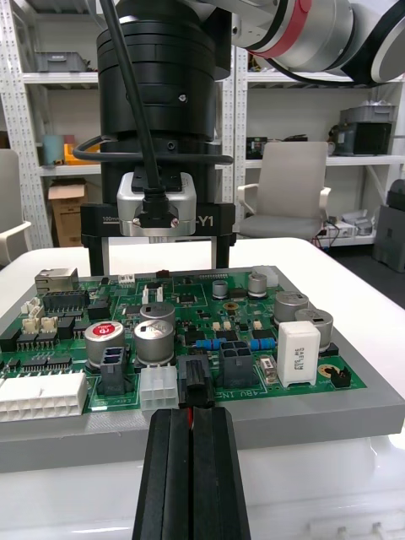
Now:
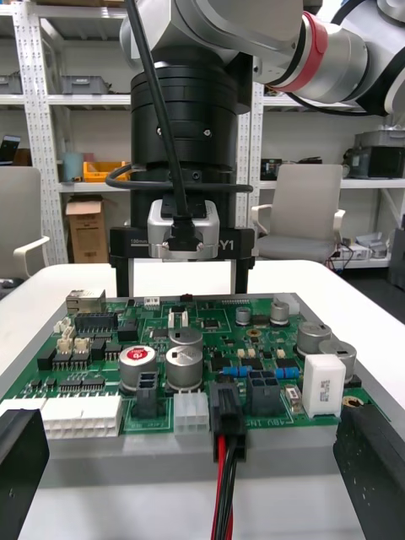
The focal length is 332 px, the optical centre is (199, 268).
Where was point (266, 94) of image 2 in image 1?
[250, 69]
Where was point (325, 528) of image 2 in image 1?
[301, 497]
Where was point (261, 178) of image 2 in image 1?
[247, 157]
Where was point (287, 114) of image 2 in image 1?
[272, 90]
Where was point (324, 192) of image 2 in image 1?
[310, 170]
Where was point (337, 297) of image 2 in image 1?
[322, 273]
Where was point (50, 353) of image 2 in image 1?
[13, 334]
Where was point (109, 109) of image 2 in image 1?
[88, 88]
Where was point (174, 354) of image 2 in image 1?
[143, 328]
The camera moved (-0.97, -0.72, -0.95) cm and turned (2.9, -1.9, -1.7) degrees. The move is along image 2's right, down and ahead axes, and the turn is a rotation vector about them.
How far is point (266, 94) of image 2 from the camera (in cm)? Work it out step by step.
In image 1: (250, 69)
Lens distortion: small
Corrected for the turn = (250, 69) rotated by (-2.9, 1.9, 1.7) degrees = (265, 92)
Disparity in y = 92 − 94 = -2 px, too small to triangulate
Depth ≈ 232.5 cm
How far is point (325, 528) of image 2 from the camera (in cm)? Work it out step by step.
In image 1: (301, 497)
Lens distortion: too large to triangulate
Depth ≈ 13.4 cm
